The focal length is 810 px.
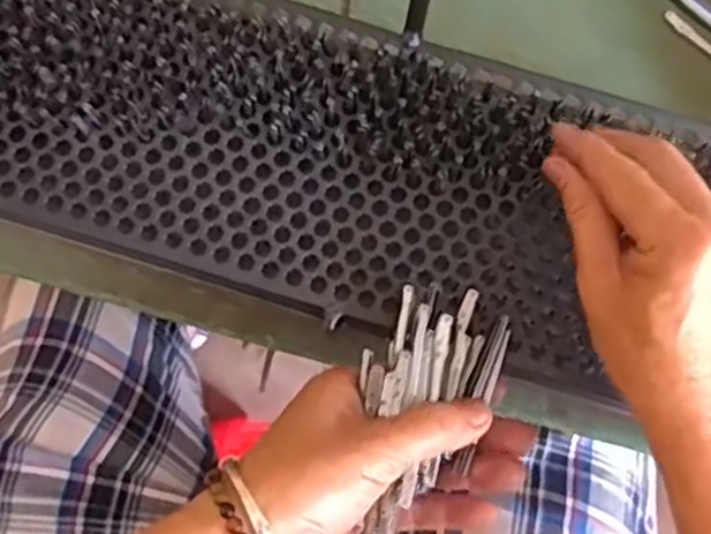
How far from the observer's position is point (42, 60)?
39.2 centimetres

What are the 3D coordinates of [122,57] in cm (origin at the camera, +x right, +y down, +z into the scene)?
(-11.4, -10.3, 39.3)

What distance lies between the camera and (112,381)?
51.8cm

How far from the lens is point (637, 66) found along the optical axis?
474 mm

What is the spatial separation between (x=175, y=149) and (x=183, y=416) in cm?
21.2

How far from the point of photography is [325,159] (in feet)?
1.288

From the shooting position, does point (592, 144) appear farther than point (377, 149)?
No

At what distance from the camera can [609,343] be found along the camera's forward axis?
0.323m

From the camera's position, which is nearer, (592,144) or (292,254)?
(592,144)

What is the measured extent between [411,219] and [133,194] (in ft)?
0.437

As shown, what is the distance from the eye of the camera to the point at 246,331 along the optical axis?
0.447 metres

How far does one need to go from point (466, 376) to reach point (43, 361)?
0.931ft

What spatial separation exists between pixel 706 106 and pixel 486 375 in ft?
0.750

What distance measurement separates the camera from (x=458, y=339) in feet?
1.220

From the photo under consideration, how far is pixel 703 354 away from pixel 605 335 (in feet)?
0.121

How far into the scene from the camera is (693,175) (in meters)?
0.314

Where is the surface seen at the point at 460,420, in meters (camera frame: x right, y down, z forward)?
(0.044, 0.062, 0.342)

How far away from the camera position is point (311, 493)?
1.038 ft

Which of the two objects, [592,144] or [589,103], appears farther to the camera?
[589,103]

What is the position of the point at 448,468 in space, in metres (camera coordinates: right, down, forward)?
(0.041, 0.087, 0.364)

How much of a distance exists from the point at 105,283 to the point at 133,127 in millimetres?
99
